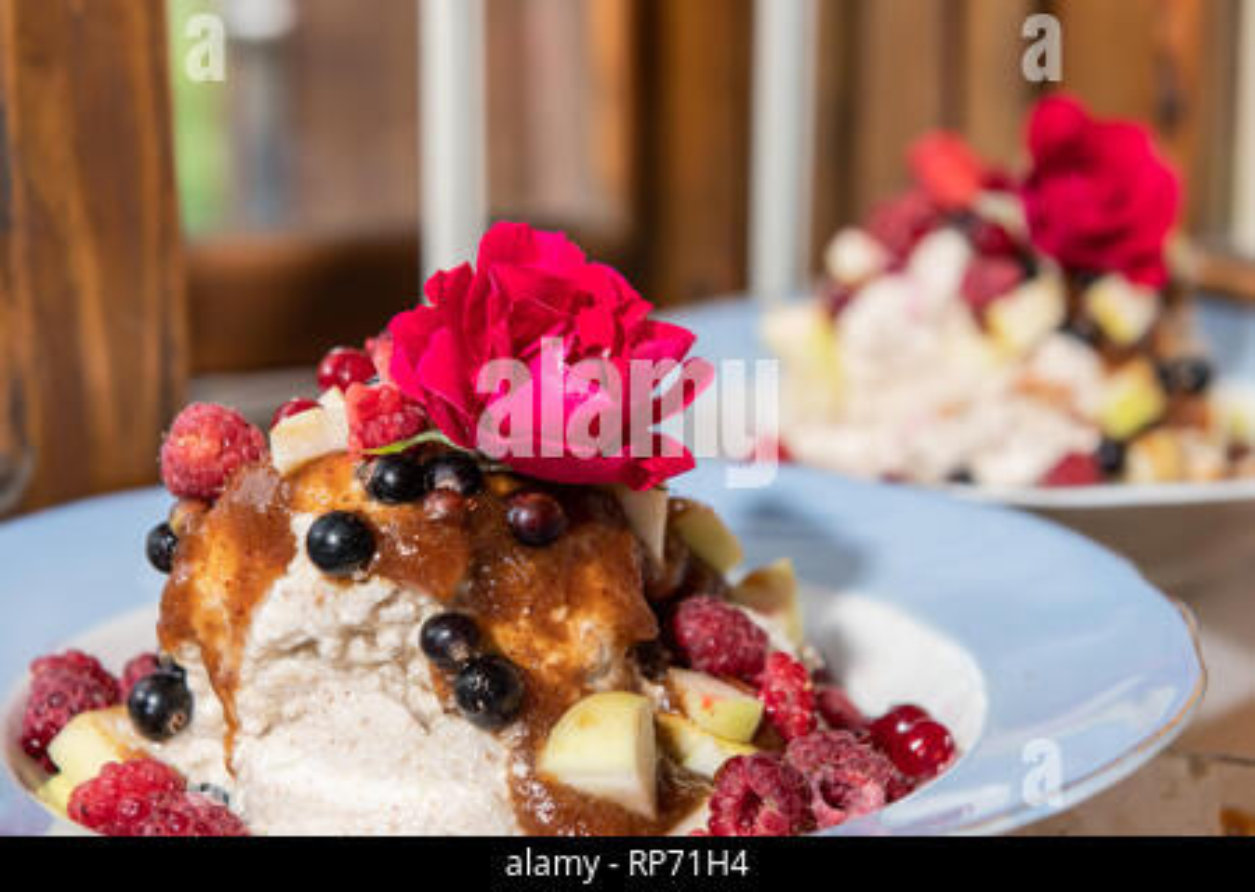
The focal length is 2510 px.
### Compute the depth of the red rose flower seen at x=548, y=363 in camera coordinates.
40.5 centimetres

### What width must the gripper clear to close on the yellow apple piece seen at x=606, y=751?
2.0 centimetres

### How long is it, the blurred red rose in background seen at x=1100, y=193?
5.7 centimetres

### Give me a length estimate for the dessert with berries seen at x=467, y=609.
15.2 centimetres

